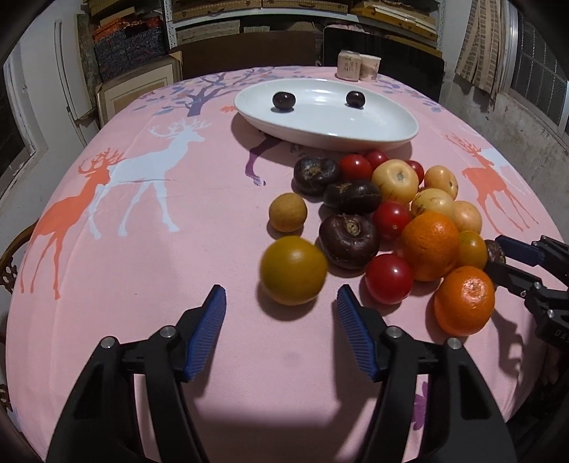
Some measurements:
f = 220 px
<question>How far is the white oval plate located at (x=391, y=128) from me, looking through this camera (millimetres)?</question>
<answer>262</answer>
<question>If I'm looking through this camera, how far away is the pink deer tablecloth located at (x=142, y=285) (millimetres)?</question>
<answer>127</answer>
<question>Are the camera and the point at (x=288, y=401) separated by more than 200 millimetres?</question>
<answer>No</answer>
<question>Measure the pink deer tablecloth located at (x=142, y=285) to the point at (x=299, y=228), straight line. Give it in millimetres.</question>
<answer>123</answer>
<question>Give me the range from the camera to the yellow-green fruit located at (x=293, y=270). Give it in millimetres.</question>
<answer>104</answer>
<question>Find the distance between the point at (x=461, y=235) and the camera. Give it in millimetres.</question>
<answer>122</answer>
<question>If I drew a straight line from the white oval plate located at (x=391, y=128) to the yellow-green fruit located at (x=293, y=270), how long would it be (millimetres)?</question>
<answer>279</answer>
